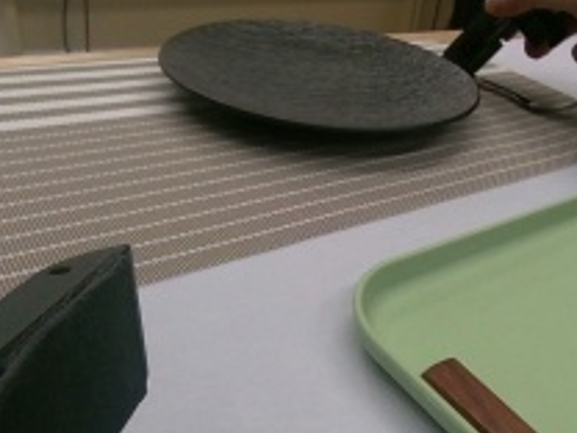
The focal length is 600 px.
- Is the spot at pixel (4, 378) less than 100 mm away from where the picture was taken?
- Yes
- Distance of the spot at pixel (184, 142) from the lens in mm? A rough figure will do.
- 341 mm
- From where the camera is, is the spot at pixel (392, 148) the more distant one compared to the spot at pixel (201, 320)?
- Yes
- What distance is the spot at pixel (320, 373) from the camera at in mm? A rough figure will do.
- 199 mm
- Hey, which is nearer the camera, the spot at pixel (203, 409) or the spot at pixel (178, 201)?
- The spot at pixel (203, 409)
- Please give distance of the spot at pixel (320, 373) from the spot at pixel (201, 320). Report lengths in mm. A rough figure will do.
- 48 mm
